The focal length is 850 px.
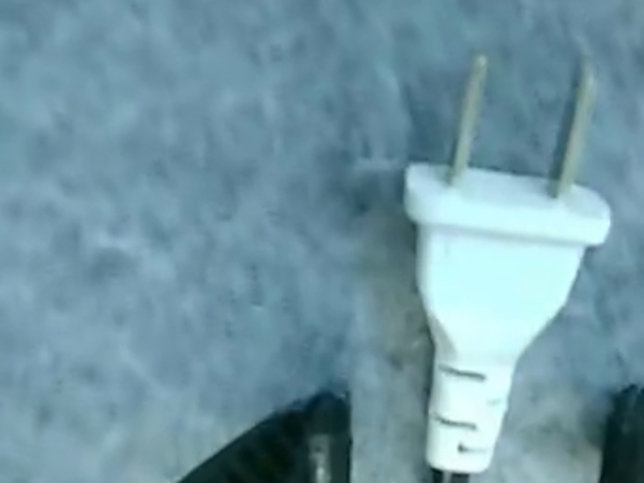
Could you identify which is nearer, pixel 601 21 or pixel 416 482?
pixel 601 21

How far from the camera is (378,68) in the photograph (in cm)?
10.0

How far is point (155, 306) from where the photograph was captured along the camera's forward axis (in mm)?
112

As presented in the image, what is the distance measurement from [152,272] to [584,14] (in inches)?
2.41

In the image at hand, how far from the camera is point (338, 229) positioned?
0.348 ft

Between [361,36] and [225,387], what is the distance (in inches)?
1.92

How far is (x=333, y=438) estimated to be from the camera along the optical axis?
11.0cm

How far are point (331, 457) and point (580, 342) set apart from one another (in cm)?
3.6

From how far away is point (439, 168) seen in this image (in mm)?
101

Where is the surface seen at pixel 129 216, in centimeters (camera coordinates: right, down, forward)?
(-2.3, -0.3, 10.8)

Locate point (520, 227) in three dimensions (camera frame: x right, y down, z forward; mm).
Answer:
(23, -2, 96)

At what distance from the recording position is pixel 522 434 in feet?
0.368

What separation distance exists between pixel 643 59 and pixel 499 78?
0.055 ft

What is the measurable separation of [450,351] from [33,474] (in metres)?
0.060

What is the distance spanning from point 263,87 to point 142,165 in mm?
18

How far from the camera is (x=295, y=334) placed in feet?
0.364

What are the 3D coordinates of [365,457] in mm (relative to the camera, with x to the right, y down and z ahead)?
(6, 29, 115)

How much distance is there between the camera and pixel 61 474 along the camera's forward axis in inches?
4.73

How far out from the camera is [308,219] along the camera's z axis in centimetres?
10.6
